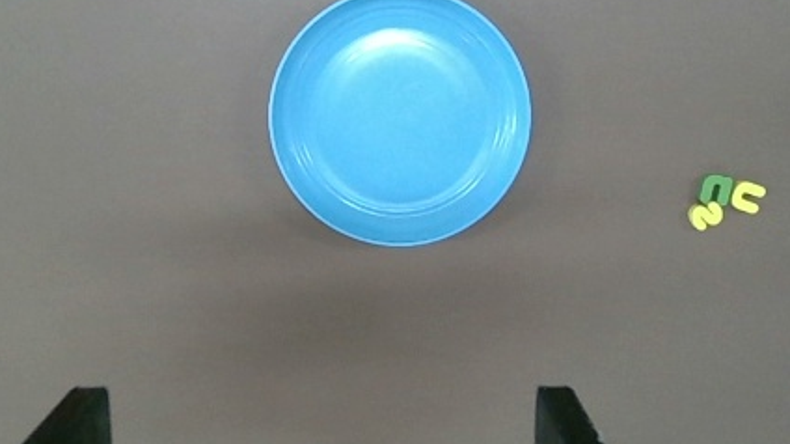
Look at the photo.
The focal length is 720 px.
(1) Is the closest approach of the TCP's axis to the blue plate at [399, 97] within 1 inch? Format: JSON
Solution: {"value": false}
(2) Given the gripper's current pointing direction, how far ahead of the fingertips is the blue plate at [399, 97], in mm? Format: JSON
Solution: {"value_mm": 406}
